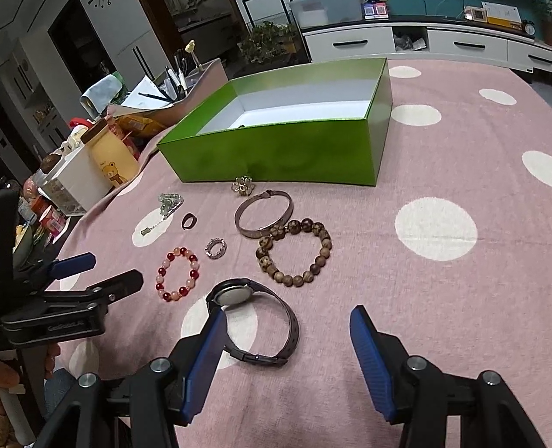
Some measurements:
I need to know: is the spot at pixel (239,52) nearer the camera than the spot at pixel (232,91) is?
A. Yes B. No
B. No

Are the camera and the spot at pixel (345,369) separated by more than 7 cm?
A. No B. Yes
B. Yes

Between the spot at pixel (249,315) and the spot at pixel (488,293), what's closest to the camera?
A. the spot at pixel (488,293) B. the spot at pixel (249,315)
A. the spot at pixel (488,293)

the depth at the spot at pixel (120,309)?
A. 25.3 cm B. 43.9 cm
A. 25.3 cm

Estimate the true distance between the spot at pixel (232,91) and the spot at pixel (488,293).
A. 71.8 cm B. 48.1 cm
B. 48.1 cm

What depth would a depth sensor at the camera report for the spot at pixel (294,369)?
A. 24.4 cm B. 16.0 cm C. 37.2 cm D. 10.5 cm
B. 16.0 cm

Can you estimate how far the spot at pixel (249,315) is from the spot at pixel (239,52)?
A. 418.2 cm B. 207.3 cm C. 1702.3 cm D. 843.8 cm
A. 418.2 cm

